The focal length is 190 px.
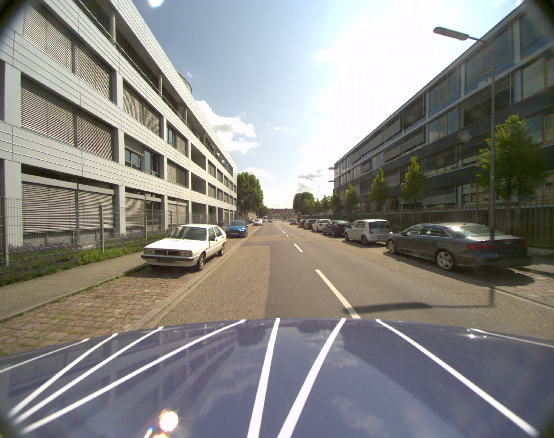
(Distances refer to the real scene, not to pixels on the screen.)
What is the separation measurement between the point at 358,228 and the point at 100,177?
14.3 metres

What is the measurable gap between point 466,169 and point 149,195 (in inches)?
1051

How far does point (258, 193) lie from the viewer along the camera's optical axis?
54933 millimetres

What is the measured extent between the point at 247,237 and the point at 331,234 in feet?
26.5

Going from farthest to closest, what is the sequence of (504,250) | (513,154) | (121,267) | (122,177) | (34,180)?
(122,177), (513,154), (34,180), (121,267), (504,250)

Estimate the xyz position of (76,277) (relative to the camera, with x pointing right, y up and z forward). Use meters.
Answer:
(-5.41, -1.52, 5.21)

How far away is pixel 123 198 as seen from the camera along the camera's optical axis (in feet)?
37.6

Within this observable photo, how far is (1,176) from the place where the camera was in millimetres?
6305

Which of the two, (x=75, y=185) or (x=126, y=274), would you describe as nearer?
(x=126, y=274)

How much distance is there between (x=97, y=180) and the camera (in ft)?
32.1

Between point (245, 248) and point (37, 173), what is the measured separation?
9029mm

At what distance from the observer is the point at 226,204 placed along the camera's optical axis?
37.9m

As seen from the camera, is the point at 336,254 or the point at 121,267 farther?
the point at 336,254

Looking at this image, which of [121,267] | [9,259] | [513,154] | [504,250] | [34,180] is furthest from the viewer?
[513,154]

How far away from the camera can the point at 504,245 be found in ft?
16.1

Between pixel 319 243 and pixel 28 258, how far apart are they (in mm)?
11382

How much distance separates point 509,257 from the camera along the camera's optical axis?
491 cm

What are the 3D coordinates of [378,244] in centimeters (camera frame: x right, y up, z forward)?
(603, -139, 1170)

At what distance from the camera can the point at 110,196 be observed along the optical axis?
1082cm

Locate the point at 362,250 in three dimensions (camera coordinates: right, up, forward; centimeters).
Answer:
(422, -145, 973)

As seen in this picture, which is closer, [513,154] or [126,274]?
[126,274]

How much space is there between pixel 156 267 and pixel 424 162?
1083 inches

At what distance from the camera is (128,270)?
6044 mm
